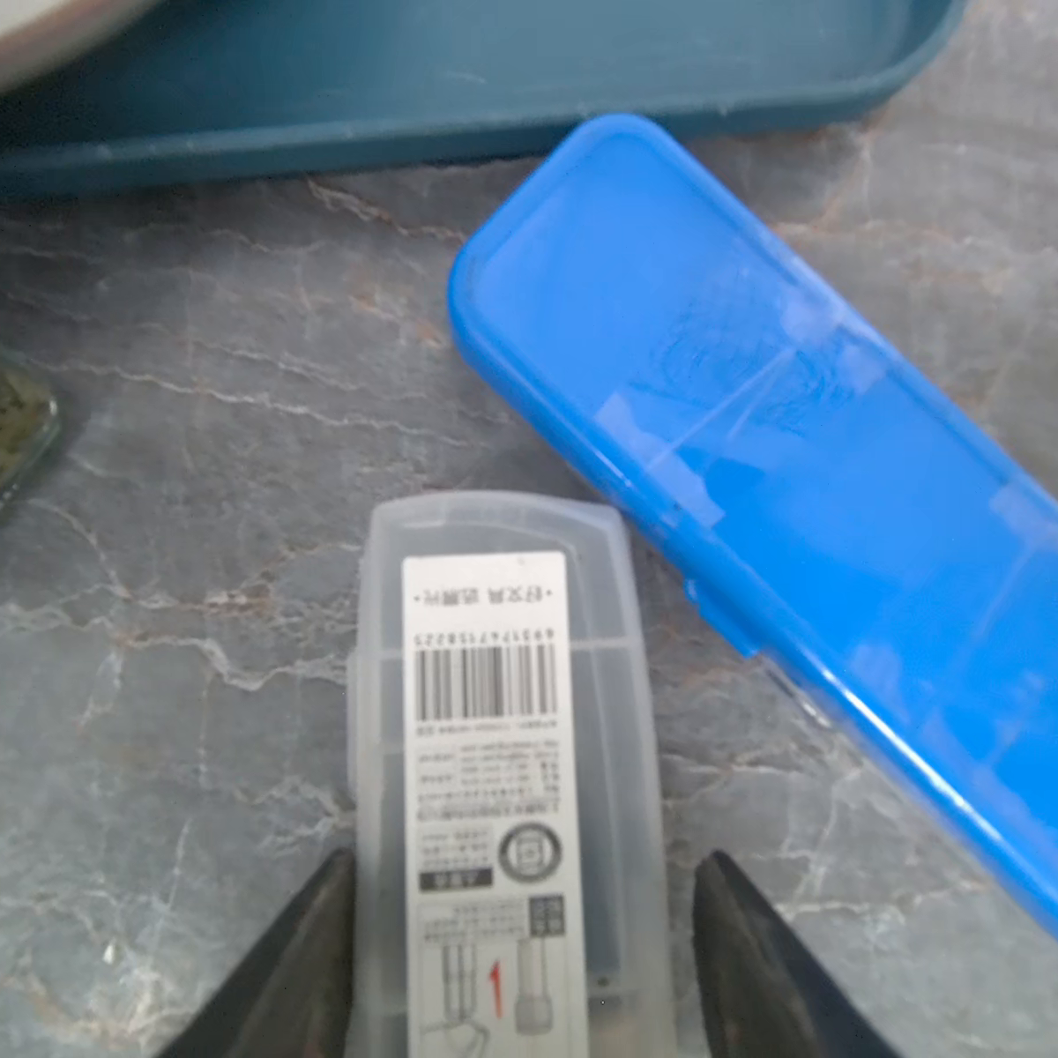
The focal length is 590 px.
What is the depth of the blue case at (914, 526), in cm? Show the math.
True span ~ 5.0 cm
Endpoints: (781, 668), (994, 443)
Span in pixels = sqrt((994 - 781)**2 + (668 - 443)**2) = 310 px
Distance from the camera = focal length * true span / span in pixels = 590 * 5.0 / 310 = 9.5 cm
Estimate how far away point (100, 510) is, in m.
0.102
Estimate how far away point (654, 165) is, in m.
0.100
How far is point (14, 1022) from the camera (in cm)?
9.1
